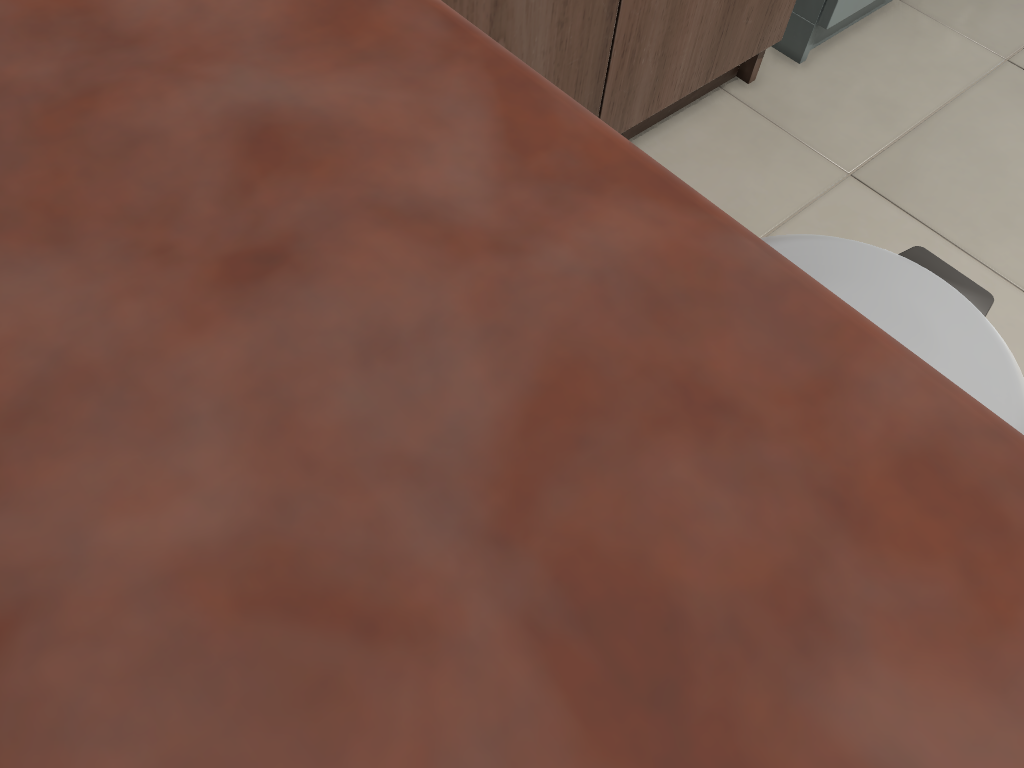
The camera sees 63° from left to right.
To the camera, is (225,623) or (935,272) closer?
(225,623)

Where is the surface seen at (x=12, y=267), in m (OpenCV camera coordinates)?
(-0.101, -0.024, 0.168)

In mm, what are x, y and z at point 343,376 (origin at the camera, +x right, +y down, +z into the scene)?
(-32, -1, 158)

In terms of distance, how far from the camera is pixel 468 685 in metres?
0.128

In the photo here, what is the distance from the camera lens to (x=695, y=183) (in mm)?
1180

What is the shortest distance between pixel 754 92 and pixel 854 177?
0.218 metres

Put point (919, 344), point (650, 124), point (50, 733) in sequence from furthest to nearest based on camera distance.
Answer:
point (650, 124), point (919, 344), point (50, 733)

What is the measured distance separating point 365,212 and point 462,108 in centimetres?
4.2

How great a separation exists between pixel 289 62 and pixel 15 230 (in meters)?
0.077

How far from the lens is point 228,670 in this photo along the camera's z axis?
127 millimetres

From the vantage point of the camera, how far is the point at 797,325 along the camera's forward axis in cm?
17.2

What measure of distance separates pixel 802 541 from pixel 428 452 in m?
0.068

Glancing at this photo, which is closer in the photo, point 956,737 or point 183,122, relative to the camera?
point 956,737

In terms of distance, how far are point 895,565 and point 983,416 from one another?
4.1cm

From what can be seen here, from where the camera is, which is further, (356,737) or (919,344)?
(919,344)

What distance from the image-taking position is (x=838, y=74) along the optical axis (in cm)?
134.4

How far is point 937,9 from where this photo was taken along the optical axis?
146.8 cm

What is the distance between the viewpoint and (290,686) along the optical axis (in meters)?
0.127

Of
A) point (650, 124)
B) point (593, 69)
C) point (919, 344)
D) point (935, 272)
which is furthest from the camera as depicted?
point (650, 124)

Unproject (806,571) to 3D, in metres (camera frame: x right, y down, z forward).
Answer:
(0.050, 0.032, 0.142)

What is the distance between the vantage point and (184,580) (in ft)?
0.442

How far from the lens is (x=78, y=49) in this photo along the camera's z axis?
0.207 m

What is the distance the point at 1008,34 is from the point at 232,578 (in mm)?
1708
